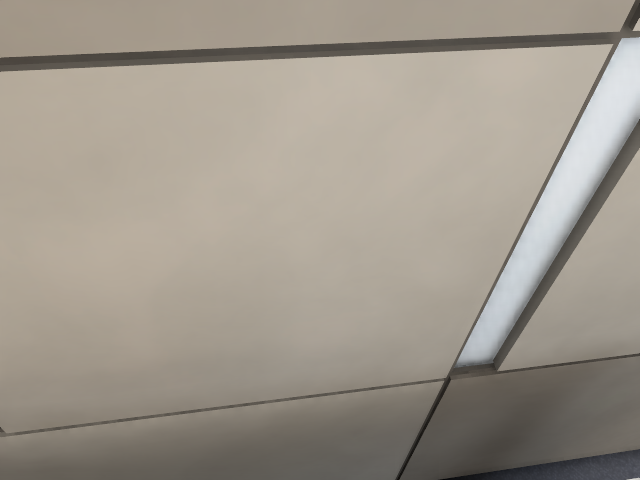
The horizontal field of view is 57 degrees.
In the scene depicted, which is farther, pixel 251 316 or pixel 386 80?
pixel 251 316

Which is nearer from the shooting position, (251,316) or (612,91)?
(612,91)

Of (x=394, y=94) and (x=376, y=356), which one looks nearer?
(x=394, y=94)

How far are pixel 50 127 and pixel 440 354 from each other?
671 millimetres

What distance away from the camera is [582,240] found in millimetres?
748

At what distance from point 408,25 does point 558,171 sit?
0.298 meters

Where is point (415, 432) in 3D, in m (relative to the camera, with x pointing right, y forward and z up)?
(0.194, 1.211, -0.391)

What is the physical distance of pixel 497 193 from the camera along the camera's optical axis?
0.647 m

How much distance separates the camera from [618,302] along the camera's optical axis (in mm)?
898

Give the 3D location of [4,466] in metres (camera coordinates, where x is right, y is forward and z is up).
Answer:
(-0.538, 1.015, -0.386)

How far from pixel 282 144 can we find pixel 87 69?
17.4 centimetres

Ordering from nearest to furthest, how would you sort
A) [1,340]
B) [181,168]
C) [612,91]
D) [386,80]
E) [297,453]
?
[386,80] < [181,168] < [612,91] < [1,340] < [297,453]

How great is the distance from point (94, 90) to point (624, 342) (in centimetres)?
93.8

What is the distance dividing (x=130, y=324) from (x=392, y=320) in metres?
0.349

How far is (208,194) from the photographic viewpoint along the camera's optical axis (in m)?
0.578

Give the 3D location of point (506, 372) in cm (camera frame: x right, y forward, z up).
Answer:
(32.7, 104.3, -23.2)

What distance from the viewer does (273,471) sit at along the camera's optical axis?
126.1 centimetres

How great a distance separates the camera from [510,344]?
0.969 metres

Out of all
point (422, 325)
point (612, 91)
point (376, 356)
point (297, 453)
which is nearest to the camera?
point (612, 91)

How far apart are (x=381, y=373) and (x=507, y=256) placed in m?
0.312

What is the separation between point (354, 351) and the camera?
2.909ft

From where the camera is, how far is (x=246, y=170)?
0.560 m

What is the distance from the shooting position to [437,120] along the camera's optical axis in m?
0.549
